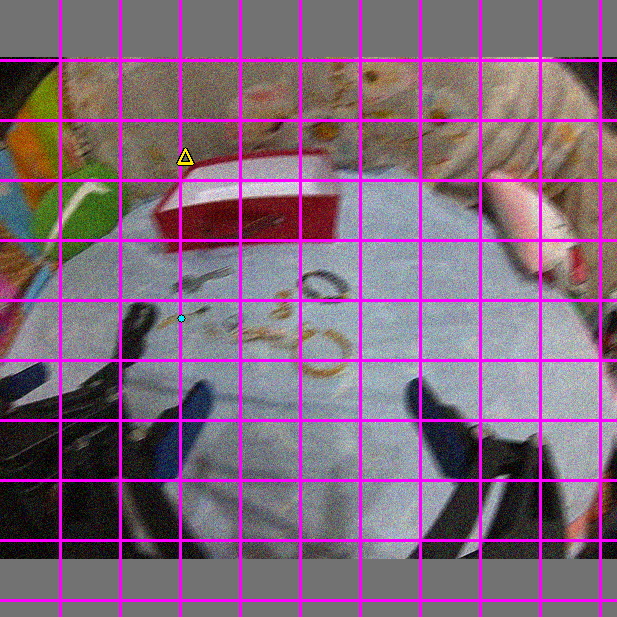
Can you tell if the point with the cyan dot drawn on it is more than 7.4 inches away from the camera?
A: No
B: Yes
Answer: B
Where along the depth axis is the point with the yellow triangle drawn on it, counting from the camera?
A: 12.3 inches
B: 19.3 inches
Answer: B
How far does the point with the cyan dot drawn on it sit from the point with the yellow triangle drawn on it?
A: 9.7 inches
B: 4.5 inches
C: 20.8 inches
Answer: C
